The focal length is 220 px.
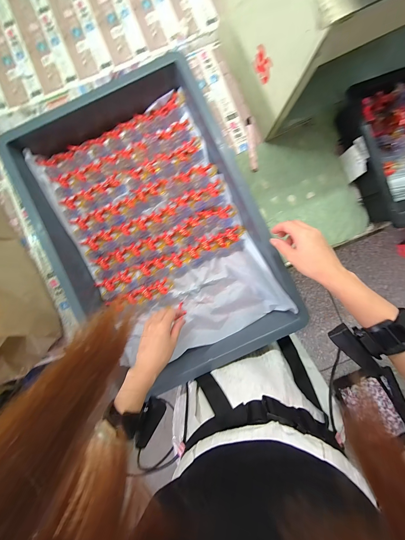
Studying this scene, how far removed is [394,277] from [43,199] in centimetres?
176.0

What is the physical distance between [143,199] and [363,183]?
1.737 ft

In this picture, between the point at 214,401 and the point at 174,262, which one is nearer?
the point at 214,401

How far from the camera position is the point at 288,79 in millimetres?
368

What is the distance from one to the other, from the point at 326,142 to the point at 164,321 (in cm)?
58.6

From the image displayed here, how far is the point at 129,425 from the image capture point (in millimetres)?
347

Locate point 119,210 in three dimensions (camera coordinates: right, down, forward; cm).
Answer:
(-20.2, -14.5, 51.2)

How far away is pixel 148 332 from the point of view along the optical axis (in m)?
0.400

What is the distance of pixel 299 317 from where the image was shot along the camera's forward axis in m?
0.443

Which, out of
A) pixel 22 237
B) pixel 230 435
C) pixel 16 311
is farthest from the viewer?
pixel 22 237

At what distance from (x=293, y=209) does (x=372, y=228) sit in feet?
0.655

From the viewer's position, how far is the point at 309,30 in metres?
0.286

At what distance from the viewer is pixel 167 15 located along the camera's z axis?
0.515m

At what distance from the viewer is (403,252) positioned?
1.346 metres

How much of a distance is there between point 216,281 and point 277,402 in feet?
0.850

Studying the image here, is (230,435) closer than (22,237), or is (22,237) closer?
(230,435)

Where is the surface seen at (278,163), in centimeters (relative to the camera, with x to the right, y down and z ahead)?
(18.5, -26.7, 53.6)

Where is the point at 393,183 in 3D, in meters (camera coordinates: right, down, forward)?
(0.470, -0.217, 0.554)

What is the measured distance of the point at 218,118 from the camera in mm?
540

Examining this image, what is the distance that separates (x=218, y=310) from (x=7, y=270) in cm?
56.3

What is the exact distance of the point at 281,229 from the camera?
14.61 inches

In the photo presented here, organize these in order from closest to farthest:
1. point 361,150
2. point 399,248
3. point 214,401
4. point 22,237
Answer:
point 214,401 → point 361,150 → point 22,237 → point 399,248

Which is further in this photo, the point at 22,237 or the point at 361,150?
the point at 22,237
